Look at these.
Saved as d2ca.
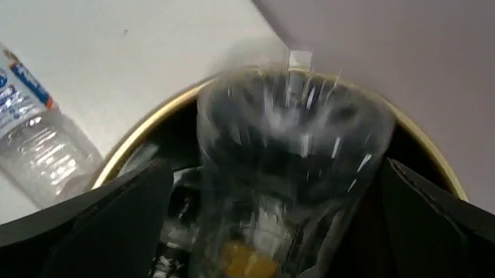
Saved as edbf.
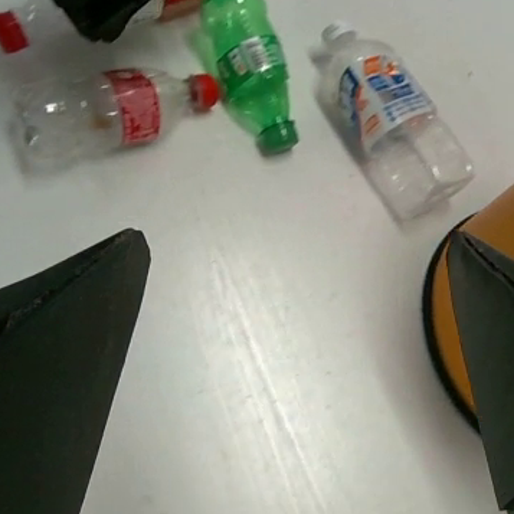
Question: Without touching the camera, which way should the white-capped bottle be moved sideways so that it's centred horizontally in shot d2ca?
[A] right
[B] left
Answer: A

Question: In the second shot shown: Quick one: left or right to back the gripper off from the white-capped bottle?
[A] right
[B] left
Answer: B

